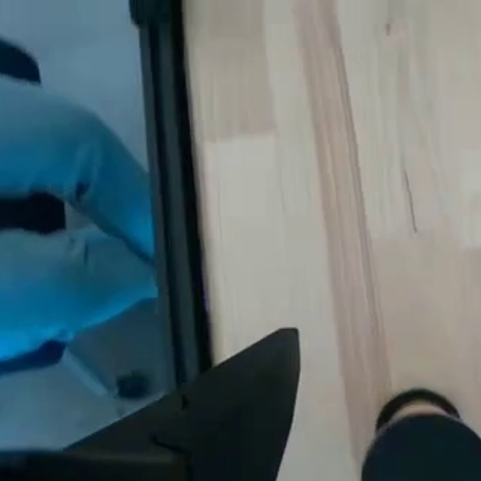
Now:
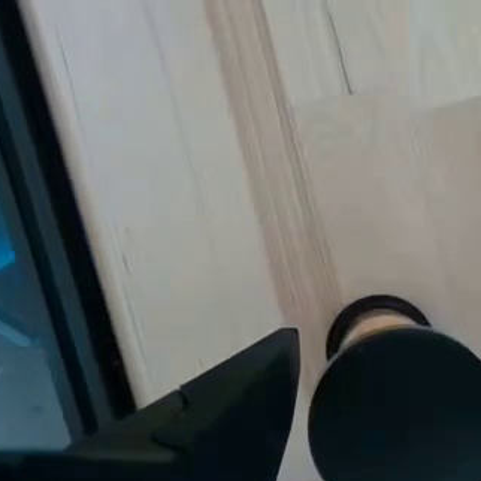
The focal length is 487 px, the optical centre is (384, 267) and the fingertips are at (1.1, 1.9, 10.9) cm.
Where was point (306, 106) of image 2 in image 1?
[382, 239]
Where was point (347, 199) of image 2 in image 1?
[404, 310]
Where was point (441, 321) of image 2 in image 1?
[469, 416]
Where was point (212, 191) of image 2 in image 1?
[305, 294]
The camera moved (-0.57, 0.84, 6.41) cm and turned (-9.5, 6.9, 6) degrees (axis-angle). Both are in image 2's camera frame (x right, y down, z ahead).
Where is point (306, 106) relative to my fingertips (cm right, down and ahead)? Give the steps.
Same point in image 1: (382, 239)
Lens distortion: small
Corrected for the turn = (382, 239) rotated by (9.5, -6.9, -6) degrees = (315, 159)
Disparity in y = 159 − 106 = 53 px
Pixels from centre = 159 − 267 = -108 px
Depth = (focal length × move down − pixels from centre × move ahead) ÷ disparity = (487 × 0.84 − (-108) × 6.41) ÷ 53 = (409.08 − (-692.28)) ÷ 53 = 1101.36 ÷ 53 = 20.8 cm
Right of the camera = (x − centre x) × depth ÷ focal length = (306 − 384) × 20.8 ÷ 487 = -3.3 cm
Down from the camera = (y − centre y) × depth ÷ focal length = (106 − 267) × 20.8 ÷ 487 = -6.9 cm
Offset = (right, down, depth) − fingertips = (-3.3, -6.9, 20.8) − (1.1, 1.9, 10.9) = (-4.4, -8.8, 9.9) cm
Would the fingertips close on that exact spot? no
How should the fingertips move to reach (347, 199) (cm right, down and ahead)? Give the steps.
Same point in image 1: (404, 310)
Lens distortion: small
Corrected for the turn = (404, 310) rotated by (9.5, -6.9, -6) degrees = (345, 230)
Disparity in y = 230 − 199 = 31 px
Pixels from centre = 230 − 267 = -37 px
Depth = (focal length × move down − pixels from centre × move ahead) ÷ disparity = (487 × 0.84 − (-37) × 6.41) ÷ 31 = (409.08 − (-237.17)) ÷ 31 = 646.25 ÷ 31 = 20.8 cm
Right of the camera = (x − centre x) × depth ÷ focal length = (347 − 384) × 20.8 ÷ 487 = -1.6 cm
Down from the camera = (y − centre y) × depth ÷ focal length = (199 − 267) × 20.8 ÷ 487 = -2.9 cm
Offset = (right, down, depth) − fingertips = (-1.6, -2.9, 20.8) − (1.1, 1.9, 10.9) = (-2.7, -4.8, 9.9) cm
Would the fingertips close on that exact spot? no
